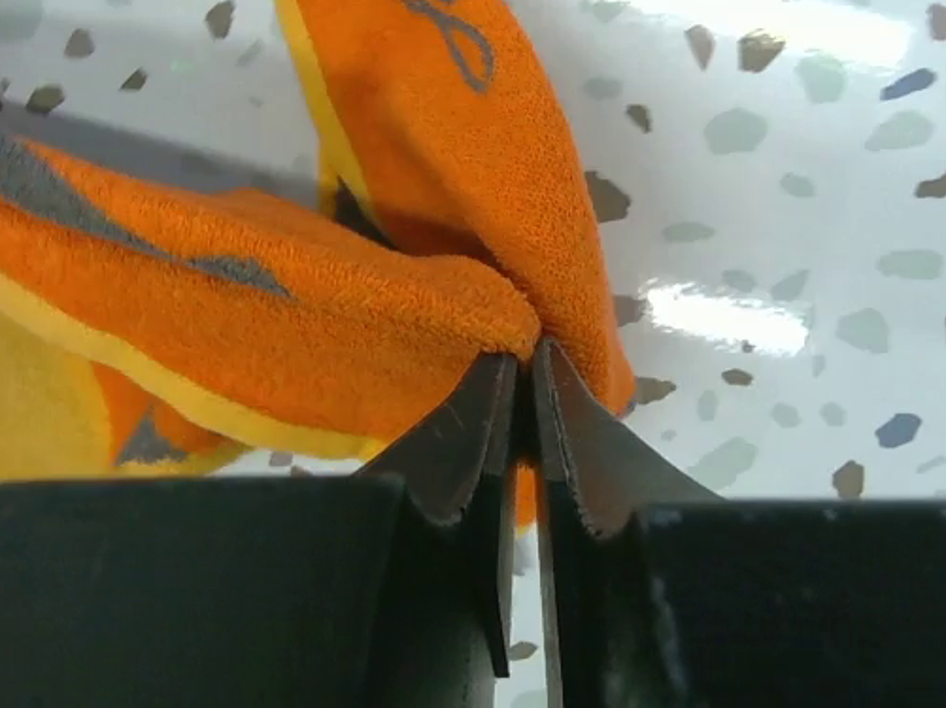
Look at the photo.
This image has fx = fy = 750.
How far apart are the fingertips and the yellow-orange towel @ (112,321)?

roughly 4.7 inches

